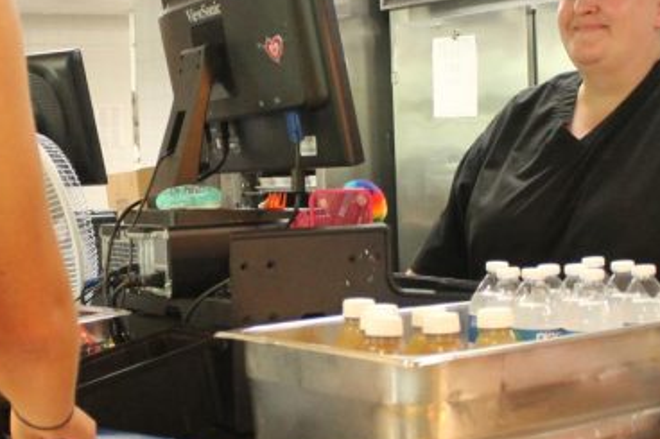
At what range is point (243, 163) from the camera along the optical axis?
226cm

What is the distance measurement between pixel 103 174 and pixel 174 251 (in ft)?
4.63

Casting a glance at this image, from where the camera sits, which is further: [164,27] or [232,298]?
[164,27]

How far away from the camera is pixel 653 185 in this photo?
2.43 metres

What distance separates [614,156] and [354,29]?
3112 mm

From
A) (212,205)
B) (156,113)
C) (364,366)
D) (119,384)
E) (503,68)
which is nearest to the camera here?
(364,366)

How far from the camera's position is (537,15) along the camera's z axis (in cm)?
474

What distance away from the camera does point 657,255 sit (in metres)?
2.40

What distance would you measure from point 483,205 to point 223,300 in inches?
38.6

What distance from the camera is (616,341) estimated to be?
1.44 m

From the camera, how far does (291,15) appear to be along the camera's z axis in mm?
1991

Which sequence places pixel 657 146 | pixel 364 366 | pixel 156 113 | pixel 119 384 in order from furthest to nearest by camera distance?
pixel 156 113 > pixel 657 146 > pixel 119 384 > pixel 364 366

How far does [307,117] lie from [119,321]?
1.47 ft

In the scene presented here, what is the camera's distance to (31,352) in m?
0.95

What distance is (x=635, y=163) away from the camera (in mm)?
2465

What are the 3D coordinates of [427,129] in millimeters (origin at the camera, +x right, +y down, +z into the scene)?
(394, -364, 5295)

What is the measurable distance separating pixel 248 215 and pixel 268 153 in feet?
0.81

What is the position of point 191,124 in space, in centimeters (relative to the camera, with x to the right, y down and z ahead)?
(-24, -16, 219)

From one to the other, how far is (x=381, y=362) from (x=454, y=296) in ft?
3.09

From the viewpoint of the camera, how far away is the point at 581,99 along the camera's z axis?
2674 millimetres

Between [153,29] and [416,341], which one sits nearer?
[416,341]

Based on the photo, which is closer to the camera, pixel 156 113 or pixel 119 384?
pixel 119 384

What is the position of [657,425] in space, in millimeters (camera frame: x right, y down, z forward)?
(355, 225, 1432)
